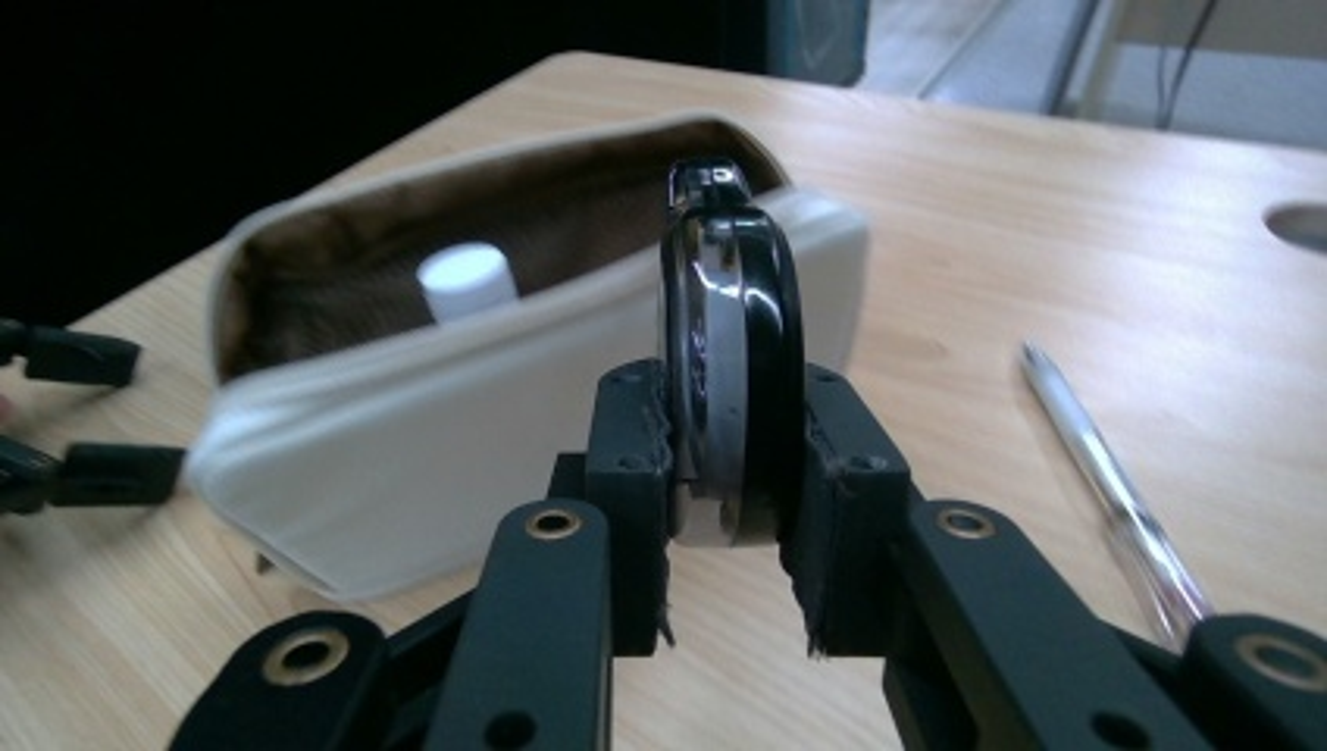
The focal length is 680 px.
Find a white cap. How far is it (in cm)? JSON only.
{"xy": [467, 283], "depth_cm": 18.8}
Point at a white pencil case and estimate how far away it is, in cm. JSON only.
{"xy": [374, 420], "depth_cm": 16.5}
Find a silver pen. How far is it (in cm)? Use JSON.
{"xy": [1112, 486], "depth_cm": 23.2}
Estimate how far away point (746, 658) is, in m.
0.207
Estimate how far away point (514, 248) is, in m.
0.237
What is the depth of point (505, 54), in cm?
134.0
